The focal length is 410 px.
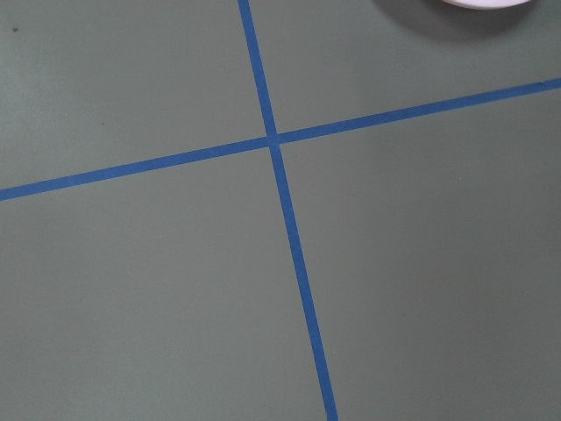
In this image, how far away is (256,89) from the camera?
1.263 ft

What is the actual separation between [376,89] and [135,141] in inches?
9.15

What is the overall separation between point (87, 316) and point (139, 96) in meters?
0.206

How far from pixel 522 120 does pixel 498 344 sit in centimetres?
21.5

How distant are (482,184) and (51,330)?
1.372 ft

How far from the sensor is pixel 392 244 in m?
0.380

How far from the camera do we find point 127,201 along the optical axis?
14.64 inches

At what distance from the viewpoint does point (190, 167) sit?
14.83 inches

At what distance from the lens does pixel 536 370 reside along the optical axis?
37.7 cm

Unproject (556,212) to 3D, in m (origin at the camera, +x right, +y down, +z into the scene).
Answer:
(0.264, 0.000, 0.389)

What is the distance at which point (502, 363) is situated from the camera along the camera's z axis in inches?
14.82

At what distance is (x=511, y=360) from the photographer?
37.7 centimetres

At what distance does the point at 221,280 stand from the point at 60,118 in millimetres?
210

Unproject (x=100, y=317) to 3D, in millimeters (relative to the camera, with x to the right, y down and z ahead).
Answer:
(-161, 94, 364)

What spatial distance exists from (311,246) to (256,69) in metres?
0.175

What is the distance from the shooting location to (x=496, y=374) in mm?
376

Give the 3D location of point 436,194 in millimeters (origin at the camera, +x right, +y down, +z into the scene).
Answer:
(148, -17, 385)

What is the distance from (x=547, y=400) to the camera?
1.234 ft
